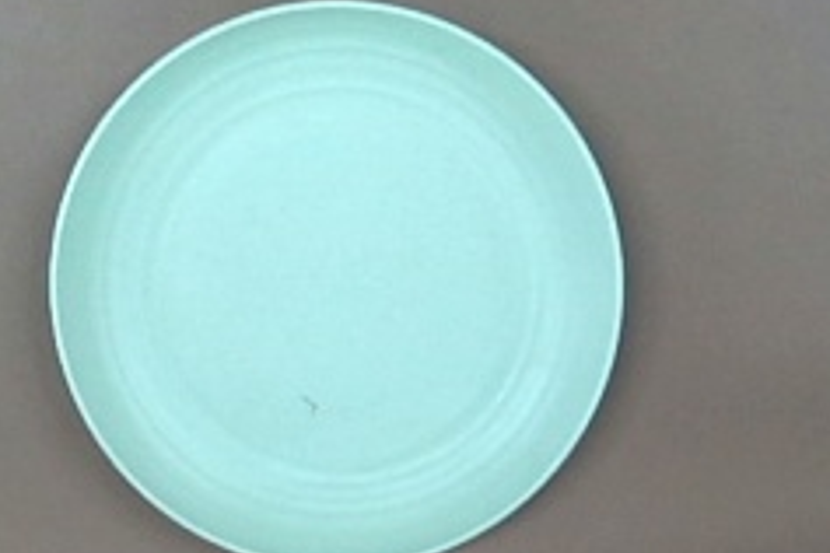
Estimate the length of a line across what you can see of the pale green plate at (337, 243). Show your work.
True size ≈ 22.6 cm
Edge pixels: (50, 285), (621, 285)
Apparent size = 621 - 50 = 571 px
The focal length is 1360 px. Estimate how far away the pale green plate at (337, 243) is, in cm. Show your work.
Distance = focal length × true size / apparent size = 1360 × 22.6 / 571 = 53.8 cm
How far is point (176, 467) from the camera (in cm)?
55.7
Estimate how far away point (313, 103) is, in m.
0.540
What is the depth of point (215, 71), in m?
0.529
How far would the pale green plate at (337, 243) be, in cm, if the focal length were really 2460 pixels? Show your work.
Distance = focal length × true size / apparent size = 2460 × 22.6 / 571 = 97.4 cm
